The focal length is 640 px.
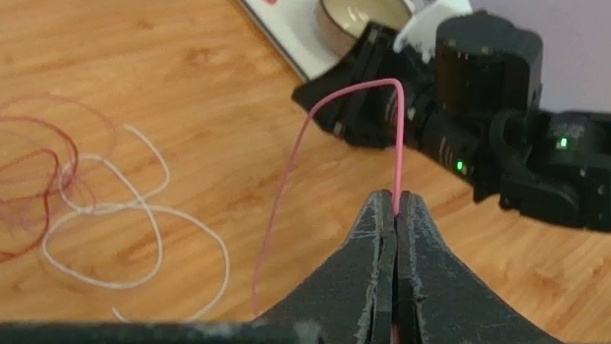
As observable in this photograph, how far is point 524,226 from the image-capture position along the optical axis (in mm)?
768

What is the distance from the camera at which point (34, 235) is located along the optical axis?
0.586m

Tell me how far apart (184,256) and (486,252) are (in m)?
0.338

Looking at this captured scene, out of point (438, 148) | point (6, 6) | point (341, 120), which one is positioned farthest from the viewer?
point (6, 6)

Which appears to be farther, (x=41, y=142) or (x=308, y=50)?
(x=308, y=50)

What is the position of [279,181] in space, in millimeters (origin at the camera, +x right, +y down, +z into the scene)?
(-25, 9, 695)

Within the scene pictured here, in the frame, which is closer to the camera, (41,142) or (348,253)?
(348,253)

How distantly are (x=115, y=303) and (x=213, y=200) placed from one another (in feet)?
0.449

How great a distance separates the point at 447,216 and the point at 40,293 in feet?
1.379

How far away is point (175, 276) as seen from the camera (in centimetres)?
60.1

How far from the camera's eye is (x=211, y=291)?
1.981ft

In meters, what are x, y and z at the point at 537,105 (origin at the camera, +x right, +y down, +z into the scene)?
(0.164, -0.047, 0.431)

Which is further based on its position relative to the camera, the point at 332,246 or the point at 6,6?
the point at 6,6

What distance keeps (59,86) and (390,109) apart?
36.4 cm

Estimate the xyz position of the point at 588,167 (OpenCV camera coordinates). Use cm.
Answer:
(18.1, -0.2, 38.6)

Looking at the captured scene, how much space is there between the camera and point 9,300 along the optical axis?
0.551 m

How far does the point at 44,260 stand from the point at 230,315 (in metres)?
0.162

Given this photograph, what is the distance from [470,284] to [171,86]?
2.177ft

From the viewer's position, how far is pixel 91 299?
57.0 cm

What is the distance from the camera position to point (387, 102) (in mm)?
494

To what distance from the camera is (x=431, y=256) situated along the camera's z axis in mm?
101

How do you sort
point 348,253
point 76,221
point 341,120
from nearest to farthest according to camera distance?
point 348,253 < point 341,120 < point 76,221

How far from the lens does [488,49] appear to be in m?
0.387
